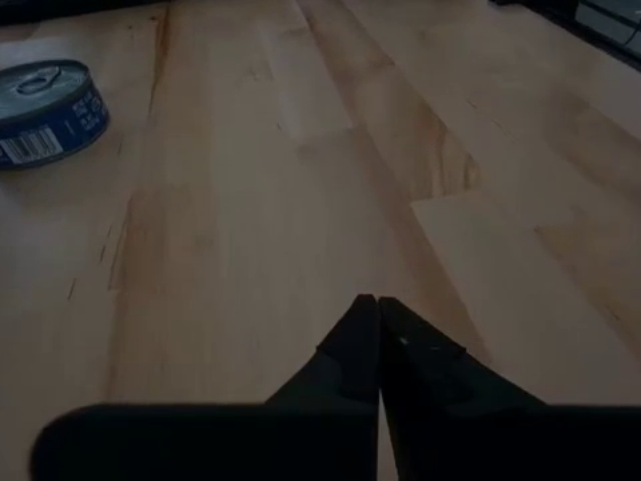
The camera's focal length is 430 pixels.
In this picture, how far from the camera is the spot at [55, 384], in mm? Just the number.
163
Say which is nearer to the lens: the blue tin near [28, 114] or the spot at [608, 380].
spot at [608, 380]
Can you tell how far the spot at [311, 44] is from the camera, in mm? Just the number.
372
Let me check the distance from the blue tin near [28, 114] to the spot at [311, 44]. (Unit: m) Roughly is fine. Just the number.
0.22
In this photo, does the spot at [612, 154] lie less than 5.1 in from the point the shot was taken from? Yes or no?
no
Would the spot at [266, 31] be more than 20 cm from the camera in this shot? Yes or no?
yes
